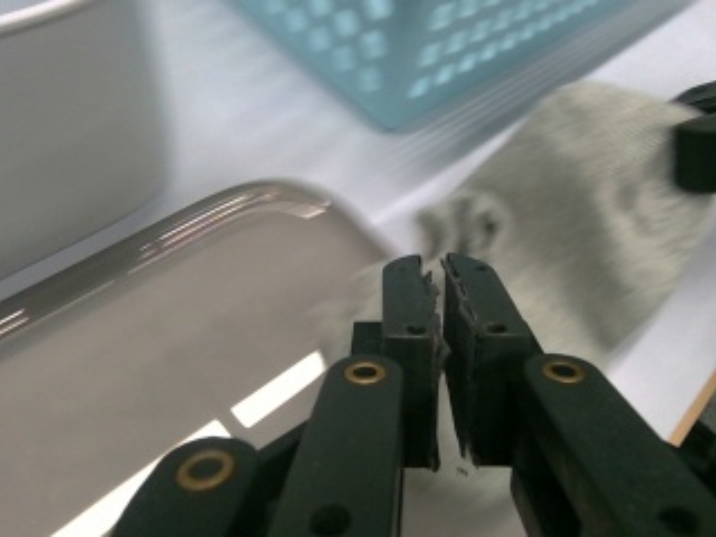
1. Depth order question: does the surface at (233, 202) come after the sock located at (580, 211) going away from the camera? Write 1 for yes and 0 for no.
1
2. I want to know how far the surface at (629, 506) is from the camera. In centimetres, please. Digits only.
3.7
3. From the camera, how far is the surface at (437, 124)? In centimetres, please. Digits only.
21.5
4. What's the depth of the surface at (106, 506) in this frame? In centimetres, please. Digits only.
12.4
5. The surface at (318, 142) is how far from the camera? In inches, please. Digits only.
7.9
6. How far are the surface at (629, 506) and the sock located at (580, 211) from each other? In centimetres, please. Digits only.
11.4
